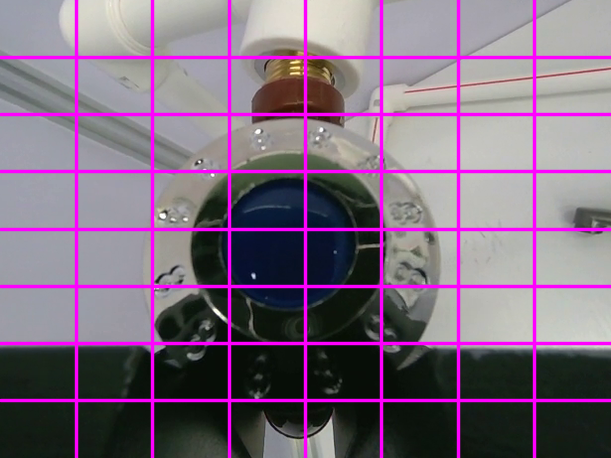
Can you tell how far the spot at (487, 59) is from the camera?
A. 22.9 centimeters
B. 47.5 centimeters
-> B
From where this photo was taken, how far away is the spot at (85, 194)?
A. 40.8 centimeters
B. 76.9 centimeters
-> A
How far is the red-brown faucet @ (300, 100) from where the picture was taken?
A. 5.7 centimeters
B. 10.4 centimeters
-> B
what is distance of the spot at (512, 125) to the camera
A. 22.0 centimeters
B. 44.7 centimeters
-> B
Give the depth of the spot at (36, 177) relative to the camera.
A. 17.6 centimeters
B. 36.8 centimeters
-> B
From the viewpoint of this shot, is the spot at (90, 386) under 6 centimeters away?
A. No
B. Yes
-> B
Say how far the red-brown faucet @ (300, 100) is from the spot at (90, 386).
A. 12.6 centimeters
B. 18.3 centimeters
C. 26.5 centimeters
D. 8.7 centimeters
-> D
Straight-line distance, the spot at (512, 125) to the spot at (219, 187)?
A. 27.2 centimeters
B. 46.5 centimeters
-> B
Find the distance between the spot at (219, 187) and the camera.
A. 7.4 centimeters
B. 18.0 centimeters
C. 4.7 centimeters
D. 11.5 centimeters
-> A
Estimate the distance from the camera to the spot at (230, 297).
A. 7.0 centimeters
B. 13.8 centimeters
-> A
